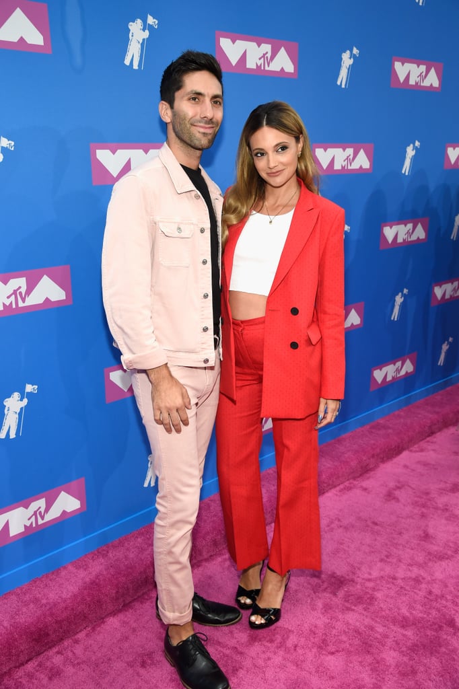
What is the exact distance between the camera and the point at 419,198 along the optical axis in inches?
149

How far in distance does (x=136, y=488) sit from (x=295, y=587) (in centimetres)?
73

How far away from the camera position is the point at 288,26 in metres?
2.77

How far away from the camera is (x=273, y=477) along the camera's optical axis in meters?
3.14

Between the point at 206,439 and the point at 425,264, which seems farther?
the point at 425,264

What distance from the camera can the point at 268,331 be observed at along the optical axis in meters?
2.01

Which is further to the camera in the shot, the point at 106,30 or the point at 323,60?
the point at 323,60

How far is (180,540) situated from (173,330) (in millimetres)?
619

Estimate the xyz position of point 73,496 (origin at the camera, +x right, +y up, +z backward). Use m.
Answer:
(-0.58, -0.56, -2.43)

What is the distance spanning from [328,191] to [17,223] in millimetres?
1644

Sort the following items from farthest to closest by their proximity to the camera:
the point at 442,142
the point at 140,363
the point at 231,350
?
the point at 442,142, the point at 231,350, the point at 140,363

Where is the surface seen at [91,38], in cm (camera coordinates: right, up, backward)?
(-44, 98, -210)

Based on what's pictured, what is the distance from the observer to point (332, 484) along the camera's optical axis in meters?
3.18

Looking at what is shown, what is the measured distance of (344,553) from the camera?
8.71 feet

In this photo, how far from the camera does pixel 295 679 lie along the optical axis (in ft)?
6.52

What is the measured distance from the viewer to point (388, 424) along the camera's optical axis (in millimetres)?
3750

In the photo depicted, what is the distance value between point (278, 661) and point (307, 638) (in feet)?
0.47

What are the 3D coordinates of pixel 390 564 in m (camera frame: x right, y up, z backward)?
(0.63, -0.87, -2.58)

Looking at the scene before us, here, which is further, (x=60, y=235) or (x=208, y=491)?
(x=208, y=491)

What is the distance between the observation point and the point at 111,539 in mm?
2607

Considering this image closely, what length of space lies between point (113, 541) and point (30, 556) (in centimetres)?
35

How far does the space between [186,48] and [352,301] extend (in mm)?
1608

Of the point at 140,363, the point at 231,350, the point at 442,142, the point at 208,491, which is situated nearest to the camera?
the point at 140,363
